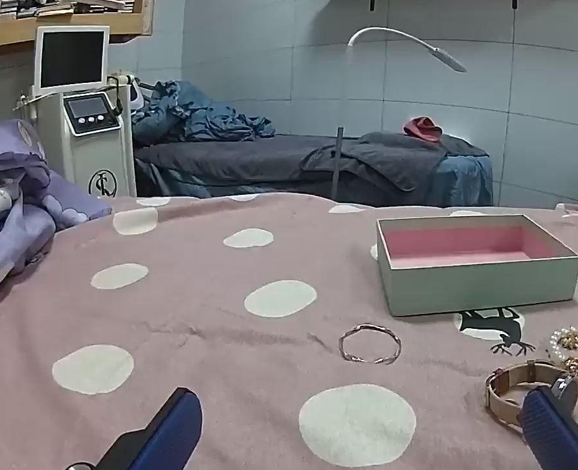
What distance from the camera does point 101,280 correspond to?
1.386 ft

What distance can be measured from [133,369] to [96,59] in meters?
1.611

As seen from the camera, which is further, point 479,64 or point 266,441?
point 479,64

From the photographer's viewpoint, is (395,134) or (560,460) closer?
(560,460)

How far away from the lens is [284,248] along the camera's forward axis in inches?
20.05

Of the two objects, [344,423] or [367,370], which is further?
[367,370]

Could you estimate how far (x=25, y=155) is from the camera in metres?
0.458

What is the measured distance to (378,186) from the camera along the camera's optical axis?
3.464ft

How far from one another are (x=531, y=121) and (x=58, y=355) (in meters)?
1.606

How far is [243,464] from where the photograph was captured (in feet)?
0.620

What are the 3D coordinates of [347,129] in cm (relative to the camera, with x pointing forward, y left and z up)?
(190.5, -27.7, 52.2)

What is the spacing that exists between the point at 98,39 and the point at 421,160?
1.401m

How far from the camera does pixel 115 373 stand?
263mm

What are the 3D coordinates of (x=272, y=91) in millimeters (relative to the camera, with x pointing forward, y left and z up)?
(2195, 114, 823)

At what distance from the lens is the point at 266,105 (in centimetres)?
225.3

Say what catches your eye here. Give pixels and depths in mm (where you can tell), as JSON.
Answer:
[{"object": "wristwatch", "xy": [516, 391]}, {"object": "screen", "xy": [85, 109], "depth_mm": 1326}, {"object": "thin bangle", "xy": [370, 344]}]

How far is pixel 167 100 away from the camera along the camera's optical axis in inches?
75.03

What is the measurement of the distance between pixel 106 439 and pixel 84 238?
0.415 meters
